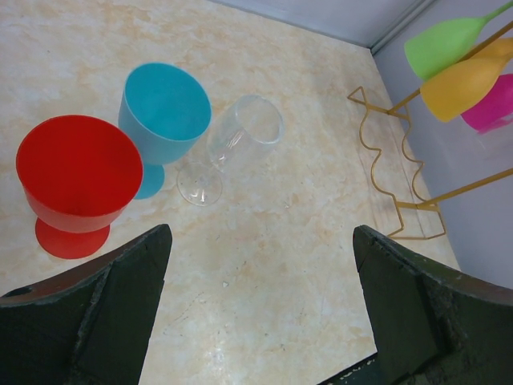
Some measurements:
sideways move to the red disc seen at <65, 245> - left: 22 cm
the red cup distance along gripper axis - 11 cm
fingers to the red disc seen at <65, 245> forward along the gripper's axis - 9 cm
end effector lateral offset to the red cup - left: 16 cm
